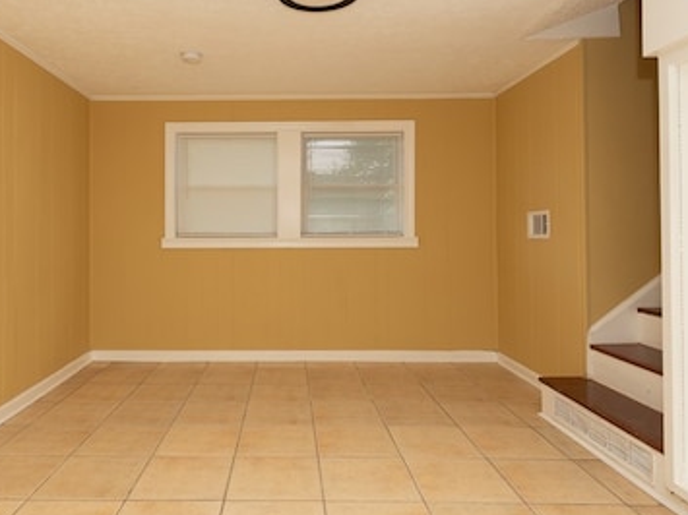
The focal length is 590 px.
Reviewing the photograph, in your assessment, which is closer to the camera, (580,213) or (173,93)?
(580,213)

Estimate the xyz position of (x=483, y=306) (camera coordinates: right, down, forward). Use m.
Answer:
(1.25, 0.44, 5.65)

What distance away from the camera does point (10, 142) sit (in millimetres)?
3630

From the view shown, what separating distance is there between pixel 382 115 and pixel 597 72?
1987 millimetres

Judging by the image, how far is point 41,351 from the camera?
166 inches

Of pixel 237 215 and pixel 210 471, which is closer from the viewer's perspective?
pixel 210 471

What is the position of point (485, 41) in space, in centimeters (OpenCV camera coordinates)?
(93, -146, 404)

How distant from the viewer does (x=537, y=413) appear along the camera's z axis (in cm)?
411

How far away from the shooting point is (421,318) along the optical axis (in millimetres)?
5600

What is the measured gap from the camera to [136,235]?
5.37m

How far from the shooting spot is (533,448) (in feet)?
11.3

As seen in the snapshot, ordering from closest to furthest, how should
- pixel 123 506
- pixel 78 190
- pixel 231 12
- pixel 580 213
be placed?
pixel 123 506 < pixel 231 12 < pixel 580 213 < pixel 78 190

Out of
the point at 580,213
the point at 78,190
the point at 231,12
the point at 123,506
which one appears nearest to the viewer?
the point at 123,506

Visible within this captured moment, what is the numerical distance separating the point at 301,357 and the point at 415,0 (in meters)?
3.35

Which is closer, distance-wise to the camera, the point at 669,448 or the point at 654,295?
the point at 669,448

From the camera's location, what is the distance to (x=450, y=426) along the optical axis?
12.4 feet

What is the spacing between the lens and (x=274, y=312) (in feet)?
18.0

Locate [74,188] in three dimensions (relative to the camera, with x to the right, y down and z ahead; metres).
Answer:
(-2.34, -0.60, 4.89)

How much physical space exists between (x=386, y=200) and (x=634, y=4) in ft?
8.14

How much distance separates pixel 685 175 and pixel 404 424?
6.87 feet

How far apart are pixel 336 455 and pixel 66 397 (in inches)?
85.9

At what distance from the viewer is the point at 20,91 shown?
12.4ft

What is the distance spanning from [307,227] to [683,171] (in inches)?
134
